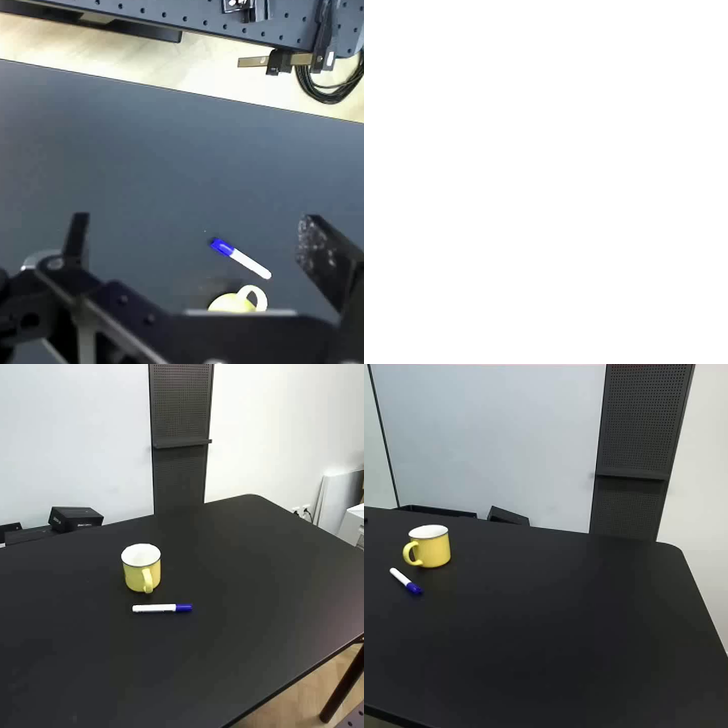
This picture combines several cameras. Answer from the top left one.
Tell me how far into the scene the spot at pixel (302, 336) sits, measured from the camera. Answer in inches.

About 3.7 in.

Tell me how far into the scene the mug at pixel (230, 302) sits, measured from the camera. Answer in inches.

About 27.5 in.

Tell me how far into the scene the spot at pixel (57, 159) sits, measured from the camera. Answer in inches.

About 20.8 in.

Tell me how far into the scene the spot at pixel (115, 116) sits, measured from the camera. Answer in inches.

About 21.2 in.

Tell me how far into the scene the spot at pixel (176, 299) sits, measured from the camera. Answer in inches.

About 26.4 in.

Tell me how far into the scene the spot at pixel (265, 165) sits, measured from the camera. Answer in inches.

About 25.6 in.

